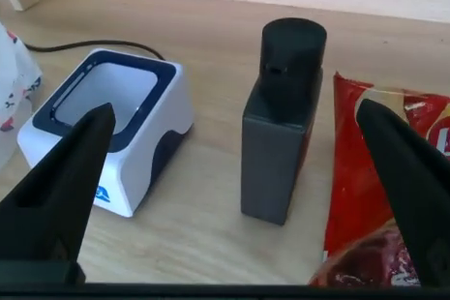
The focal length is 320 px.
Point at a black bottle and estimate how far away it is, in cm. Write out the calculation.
Pixel: (281, 105)
Edges: (244, 110), (312, 126)
Size in the image = √((312 - 244)² + (126 - 110)²) = 70 px
Physical size ≈ 3.6 cm
Distance from the camera = focal length · physical size / size in the image = 320 · 3.6 / 70 = 16.5 cm
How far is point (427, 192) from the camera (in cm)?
8.0
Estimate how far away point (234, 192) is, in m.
0.258
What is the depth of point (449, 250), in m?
0.072
